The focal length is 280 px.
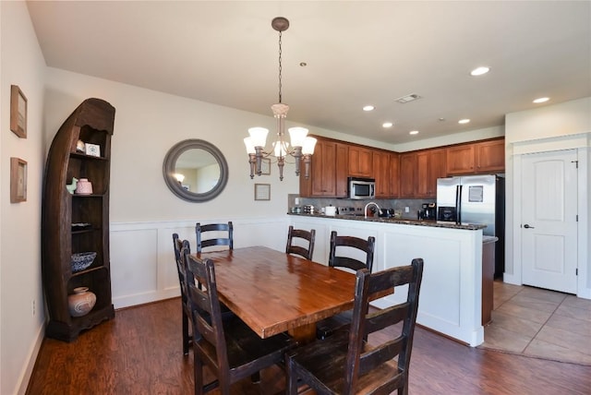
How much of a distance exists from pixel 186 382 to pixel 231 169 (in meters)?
2.72

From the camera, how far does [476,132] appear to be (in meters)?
5.24

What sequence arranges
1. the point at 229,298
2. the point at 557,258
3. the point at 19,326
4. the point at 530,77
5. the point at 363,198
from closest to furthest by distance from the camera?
the point at 229,298 < the point at 19,326 < the point at 530,77 < the point at 557,258 < the point at 363,198

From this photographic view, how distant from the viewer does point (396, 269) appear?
3.92ft

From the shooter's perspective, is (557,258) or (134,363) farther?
(557,258)

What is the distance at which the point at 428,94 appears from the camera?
3467 mm

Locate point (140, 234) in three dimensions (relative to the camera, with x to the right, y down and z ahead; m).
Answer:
(-1.85, 0.45, 3.32)

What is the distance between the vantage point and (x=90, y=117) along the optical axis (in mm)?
2588

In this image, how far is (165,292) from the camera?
3.50 meters

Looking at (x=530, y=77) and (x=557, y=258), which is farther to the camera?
(x=557, y=258)

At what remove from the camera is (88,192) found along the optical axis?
2.76 metres

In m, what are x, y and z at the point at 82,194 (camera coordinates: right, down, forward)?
(-2.05, -0.03, 2.67)

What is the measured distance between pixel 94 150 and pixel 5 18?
1.38m

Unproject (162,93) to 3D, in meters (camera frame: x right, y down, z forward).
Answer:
(-1.68, -1.31, 3.48)

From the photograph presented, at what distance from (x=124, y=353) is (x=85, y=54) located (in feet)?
8.86

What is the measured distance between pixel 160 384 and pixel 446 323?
8.15 feet

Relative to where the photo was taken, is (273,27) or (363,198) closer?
(273,27)

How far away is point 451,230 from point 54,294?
3643 millimetres

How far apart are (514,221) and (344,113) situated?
309 cm

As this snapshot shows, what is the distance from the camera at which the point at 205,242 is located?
280 centimetres

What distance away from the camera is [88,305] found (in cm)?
261

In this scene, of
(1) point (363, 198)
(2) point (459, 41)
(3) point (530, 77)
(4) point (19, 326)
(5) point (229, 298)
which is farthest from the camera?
(1) point (363, 198)

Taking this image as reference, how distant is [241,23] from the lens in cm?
213
